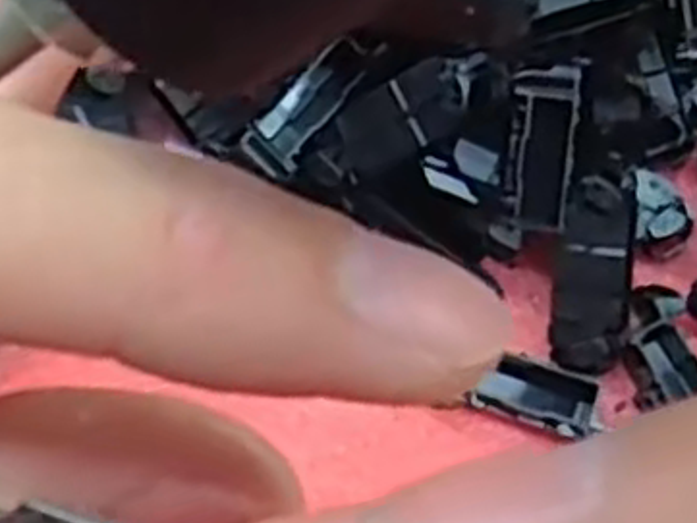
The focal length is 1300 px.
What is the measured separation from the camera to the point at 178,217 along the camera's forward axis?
3.14 inches

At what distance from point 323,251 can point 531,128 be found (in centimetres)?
25.4

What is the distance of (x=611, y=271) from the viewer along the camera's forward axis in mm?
333

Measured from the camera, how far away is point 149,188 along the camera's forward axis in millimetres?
81

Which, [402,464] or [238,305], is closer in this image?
[238,305]

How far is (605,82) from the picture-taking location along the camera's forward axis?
1.184ft

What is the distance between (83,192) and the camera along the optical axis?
79 millimetres

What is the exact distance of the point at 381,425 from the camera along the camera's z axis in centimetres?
34.4

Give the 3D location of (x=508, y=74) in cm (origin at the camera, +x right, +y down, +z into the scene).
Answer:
(4.0, -4.7, 32.4)

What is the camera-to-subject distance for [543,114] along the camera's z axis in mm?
329

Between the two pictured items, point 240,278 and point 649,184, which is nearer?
point 240,278

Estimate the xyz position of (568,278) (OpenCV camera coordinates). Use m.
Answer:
(0.057, 0.005, 0.338)

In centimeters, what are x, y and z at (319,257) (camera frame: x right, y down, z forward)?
(-0.2, 0.0, 8.3)

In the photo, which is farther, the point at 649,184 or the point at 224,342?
the point at 649,184

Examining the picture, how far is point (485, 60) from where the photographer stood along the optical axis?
0.321 m

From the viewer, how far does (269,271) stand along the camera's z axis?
0.081 m

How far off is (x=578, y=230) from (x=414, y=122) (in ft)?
0.170

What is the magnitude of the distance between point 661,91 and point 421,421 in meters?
0.110

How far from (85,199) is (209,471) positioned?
2.9cm

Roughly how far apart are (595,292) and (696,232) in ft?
0.143
